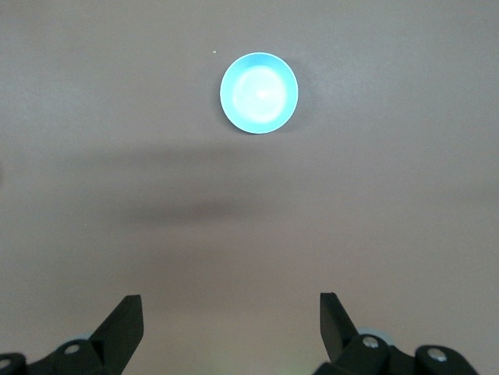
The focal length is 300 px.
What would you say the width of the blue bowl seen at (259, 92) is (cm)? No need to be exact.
13 centimetres.
